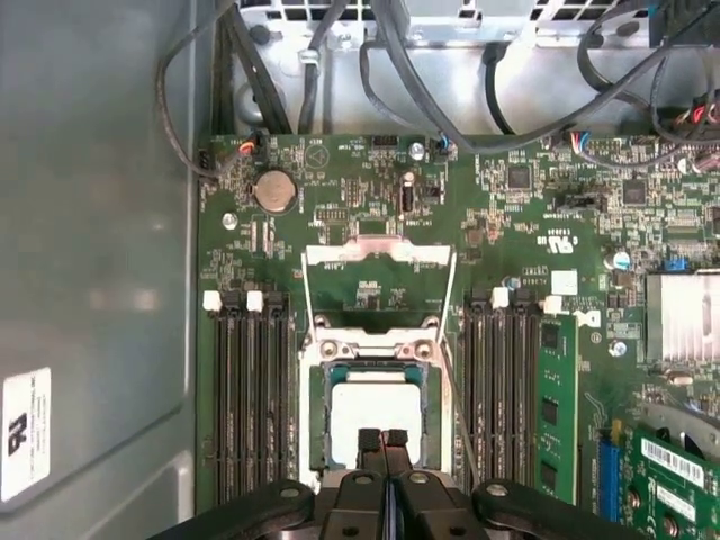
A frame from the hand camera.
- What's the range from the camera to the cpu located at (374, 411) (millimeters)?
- That's 214 mm.
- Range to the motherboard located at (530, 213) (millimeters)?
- The camera is 224 mm from the motherboard located at (530, 213).
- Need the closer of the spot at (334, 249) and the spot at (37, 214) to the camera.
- Pretty sure it's the spot at (37, 214).
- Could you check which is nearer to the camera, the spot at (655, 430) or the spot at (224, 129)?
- The spot at (655, 430) is nearer.
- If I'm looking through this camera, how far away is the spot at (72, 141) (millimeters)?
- 133 mm, roughly.
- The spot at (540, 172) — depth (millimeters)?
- Approximately 224 mm.
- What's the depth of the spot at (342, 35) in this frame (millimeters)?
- About 238 mm from the camera.
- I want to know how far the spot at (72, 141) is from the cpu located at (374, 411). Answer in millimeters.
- Just about 163 mm.
